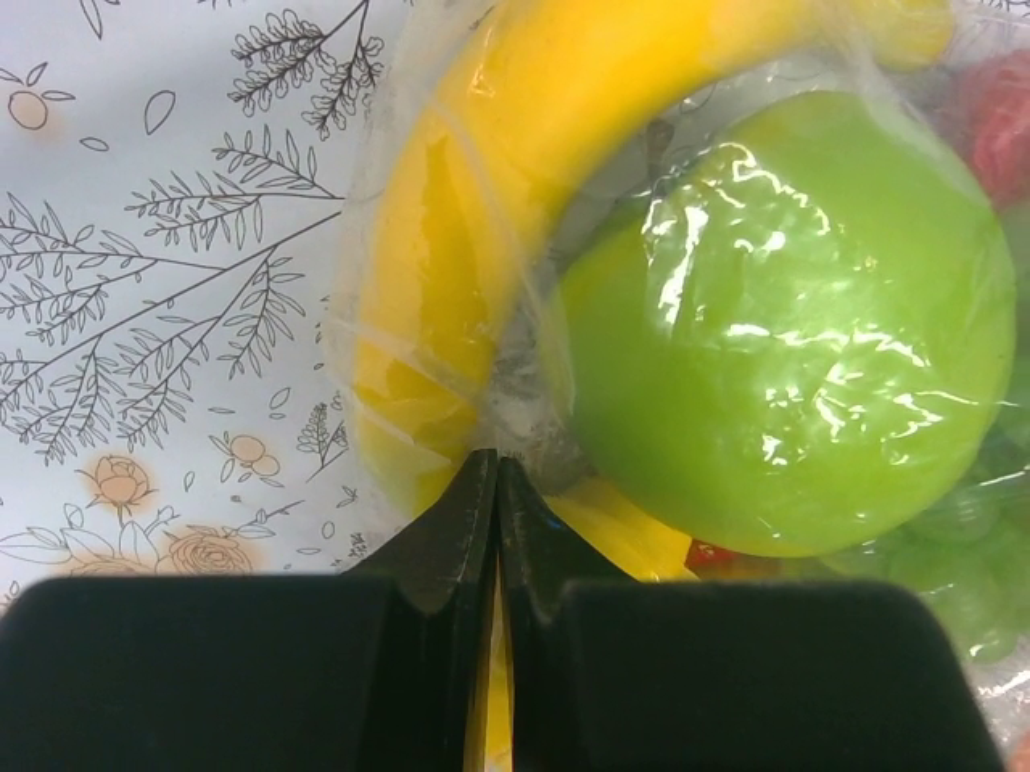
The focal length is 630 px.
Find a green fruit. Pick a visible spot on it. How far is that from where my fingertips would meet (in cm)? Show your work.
Where the fingertips would meet: pixel (496, 468), depth ≈ 14.9 cm
Green fruit: pixel (781, 361), depth ≈ 11.1 cm
Ahead = object depth − fingertip depth = 11.1 − 14.9 = -3.8 cm
Right of the fingertips ≈ 5.1 cm
Down from the fingertips ≈ -2.3 cm
Straight-line distance = √(ahead² + right² + down²) = √((-3.8)² + 5.1² + (-2.3)²) = 6.8 cm
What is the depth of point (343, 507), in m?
0.20
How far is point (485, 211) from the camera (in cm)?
13.4
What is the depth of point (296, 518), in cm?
20.0
